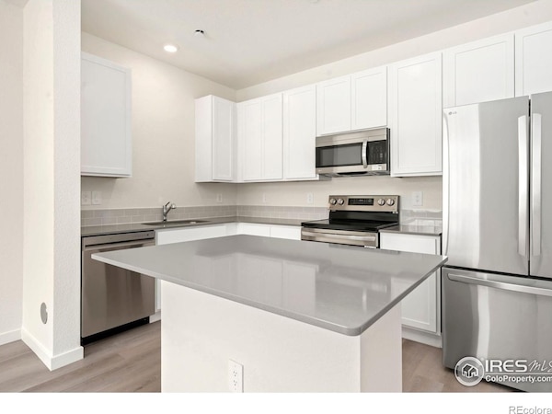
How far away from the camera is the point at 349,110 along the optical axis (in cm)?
334

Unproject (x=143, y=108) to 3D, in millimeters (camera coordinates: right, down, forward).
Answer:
(-1461, -1086, 3617)

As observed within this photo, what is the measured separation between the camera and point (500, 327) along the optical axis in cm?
211

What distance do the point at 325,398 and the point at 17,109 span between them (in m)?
3.18

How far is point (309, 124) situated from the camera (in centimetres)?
364

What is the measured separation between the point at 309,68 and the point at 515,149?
2.60 meters

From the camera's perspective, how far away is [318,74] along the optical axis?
13.0 ft

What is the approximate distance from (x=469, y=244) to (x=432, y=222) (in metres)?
0.93

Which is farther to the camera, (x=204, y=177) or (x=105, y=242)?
(x=204, y=177)

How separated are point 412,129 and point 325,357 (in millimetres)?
2459

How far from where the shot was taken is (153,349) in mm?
2593

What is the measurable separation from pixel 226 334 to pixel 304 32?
2.83m

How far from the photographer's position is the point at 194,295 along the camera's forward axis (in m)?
1.49

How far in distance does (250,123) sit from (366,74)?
1.55 m

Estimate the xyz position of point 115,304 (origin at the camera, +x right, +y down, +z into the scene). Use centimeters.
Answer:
(-136, 82, 278)

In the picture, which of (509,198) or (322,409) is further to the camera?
(509,198)

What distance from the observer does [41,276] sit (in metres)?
2.45

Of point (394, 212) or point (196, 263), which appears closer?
point (196, 263)

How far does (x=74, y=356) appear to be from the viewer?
2.38 m

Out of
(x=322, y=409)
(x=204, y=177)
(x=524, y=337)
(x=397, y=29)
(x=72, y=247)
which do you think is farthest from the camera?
(x=204, y=177)

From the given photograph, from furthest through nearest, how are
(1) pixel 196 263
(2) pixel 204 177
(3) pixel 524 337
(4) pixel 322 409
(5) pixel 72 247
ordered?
(2) pixel 204 177, (5) pixel 72 247, (3) pixel 524 337, (1) pixel 196 263, (4) pixel 322 409

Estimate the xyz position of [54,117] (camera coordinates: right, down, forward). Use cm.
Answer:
(-152, -62, 226)

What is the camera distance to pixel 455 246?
227cm
